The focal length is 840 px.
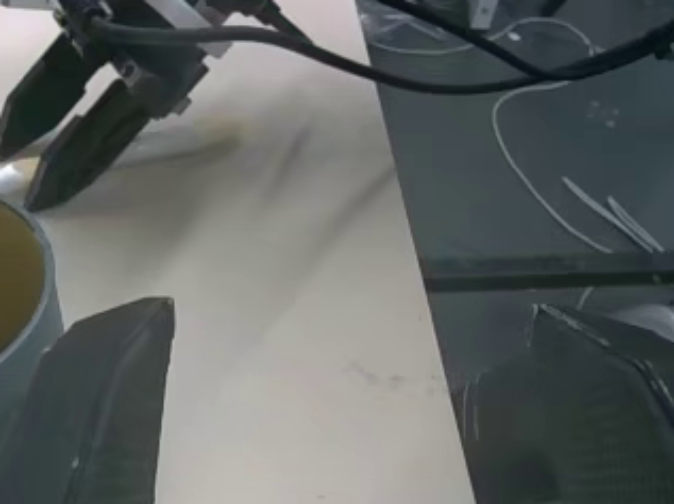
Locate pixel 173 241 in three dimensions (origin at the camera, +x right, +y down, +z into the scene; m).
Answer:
(-0.070, -0.004, 0.357)

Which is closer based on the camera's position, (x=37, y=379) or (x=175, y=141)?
(x=37, y=379)

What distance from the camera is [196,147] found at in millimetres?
391

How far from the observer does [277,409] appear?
31.2 centimetres

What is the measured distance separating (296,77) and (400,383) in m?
0.181

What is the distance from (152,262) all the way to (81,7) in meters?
0.108

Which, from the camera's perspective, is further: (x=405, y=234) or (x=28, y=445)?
(x=405, y=234)

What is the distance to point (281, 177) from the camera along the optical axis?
38.5 centimetres

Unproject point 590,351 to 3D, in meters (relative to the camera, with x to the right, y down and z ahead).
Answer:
(0.026, 0.010, 0.086)

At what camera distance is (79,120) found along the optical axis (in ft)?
1.149

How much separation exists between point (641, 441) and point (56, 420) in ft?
0.164

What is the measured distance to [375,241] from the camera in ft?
1.205

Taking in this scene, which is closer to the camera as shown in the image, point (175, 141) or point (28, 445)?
point (28, 445)

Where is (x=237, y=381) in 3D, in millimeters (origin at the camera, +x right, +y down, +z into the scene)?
(-38, 50, 318)

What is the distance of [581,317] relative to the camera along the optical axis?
9.5 cm

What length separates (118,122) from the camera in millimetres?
347

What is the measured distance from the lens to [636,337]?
0.087 metres

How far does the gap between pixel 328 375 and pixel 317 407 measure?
0.015 meters

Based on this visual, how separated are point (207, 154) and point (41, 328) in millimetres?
170

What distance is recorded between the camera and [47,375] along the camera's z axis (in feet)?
0.245

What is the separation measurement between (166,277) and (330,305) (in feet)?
0.225
